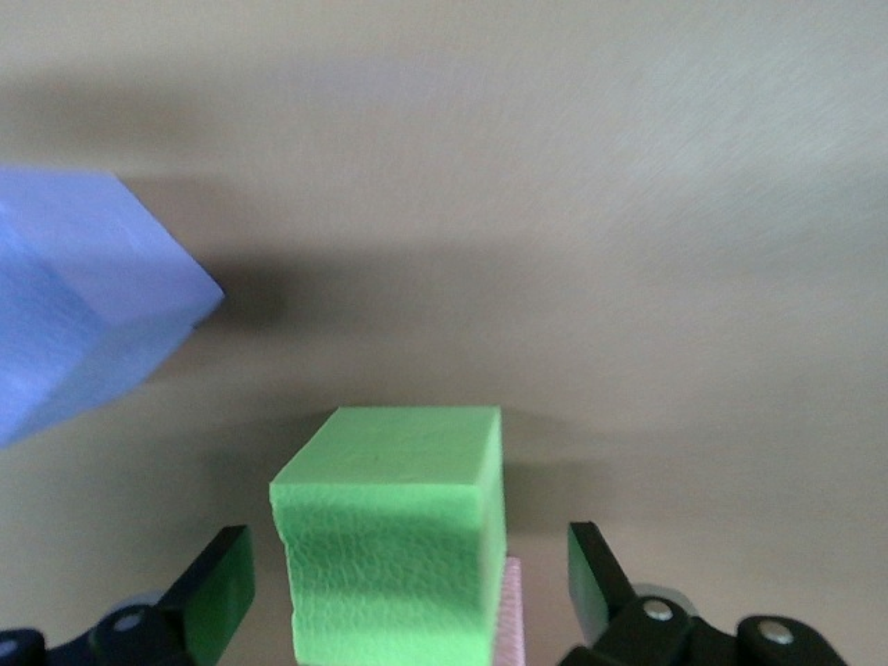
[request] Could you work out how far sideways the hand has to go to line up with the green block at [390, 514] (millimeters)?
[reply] Left by 4 millimeters
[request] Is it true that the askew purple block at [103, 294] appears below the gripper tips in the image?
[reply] No
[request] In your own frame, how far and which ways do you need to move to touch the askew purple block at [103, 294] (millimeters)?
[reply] Left by 87 millimeters / up by 72 millimeters / back by 4 millimeters
